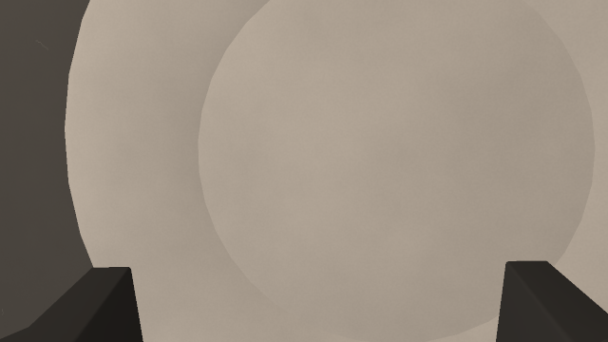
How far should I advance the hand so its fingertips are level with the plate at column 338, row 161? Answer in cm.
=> 9.4 centimeters.
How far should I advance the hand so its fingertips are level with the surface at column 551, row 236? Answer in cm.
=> 7.6 centimeters.
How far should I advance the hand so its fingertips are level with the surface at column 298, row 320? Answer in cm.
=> 8.5 centimeters.
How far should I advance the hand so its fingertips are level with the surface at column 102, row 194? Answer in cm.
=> 10.1 centimeters.
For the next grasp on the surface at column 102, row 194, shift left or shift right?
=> Left.
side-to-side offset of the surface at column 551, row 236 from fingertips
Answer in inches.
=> Right by 3.4 inches.
